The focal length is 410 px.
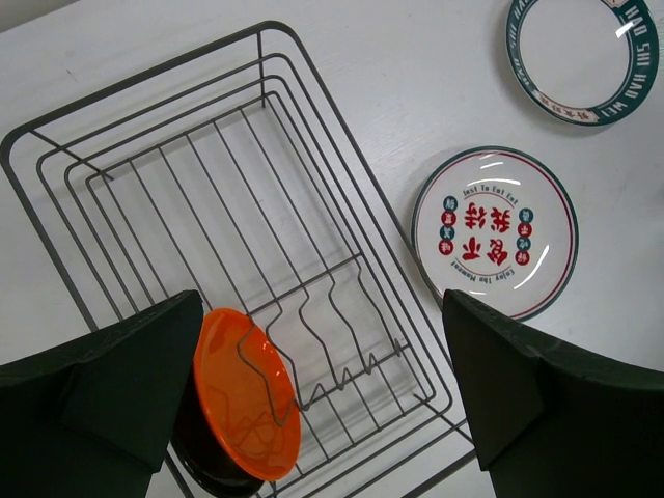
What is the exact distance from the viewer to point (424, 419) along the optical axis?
44.4 centimetres

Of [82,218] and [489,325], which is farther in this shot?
[82,218]

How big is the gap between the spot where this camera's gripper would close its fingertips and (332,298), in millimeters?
290

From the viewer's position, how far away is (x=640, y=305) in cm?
48.9

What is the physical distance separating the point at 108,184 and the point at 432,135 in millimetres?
351

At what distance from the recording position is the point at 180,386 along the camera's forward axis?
0.419 feet

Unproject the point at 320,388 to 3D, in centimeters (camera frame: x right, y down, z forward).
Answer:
(-1.6, 14.2, 43.0)

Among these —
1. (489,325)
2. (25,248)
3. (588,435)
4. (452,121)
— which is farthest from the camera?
(452,121)

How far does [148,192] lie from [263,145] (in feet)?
0.42

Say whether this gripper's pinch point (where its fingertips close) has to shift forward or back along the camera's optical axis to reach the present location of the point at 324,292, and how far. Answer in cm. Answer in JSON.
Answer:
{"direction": "forward", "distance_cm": 28.7}

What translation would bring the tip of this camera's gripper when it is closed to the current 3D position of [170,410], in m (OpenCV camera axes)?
(-0.043, 0.030, -0.029)

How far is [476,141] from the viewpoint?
1.538ft

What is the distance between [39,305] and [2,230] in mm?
82

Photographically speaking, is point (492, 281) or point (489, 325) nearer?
point (489, 325)

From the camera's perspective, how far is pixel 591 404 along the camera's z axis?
0.225 ft

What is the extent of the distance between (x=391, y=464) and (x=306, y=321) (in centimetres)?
18.2

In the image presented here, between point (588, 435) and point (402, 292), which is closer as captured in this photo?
point (588, 435)

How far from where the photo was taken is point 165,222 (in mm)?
417

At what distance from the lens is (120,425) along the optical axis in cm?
9.1

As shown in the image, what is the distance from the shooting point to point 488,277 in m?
0.46

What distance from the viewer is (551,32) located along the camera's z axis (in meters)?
0.48

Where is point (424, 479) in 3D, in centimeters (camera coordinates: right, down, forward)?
(9.9, 24.7, 44.3)

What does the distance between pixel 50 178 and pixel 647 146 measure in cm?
68.5

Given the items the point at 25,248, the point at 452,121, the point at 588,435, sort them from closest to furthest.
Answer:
the point at 588,435, the point at 25,248, the point at 452,121

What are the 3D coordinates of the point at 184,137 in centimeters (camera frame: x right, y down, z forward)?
(-15.8, -12.3, 42.3)

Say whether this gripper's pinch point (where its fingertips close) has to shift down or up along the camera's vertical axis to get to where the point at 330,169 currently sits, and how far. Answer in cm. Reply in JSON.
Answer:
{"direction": "up", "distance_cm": 10.6}

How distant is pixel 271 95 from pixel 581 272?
413 millimetres
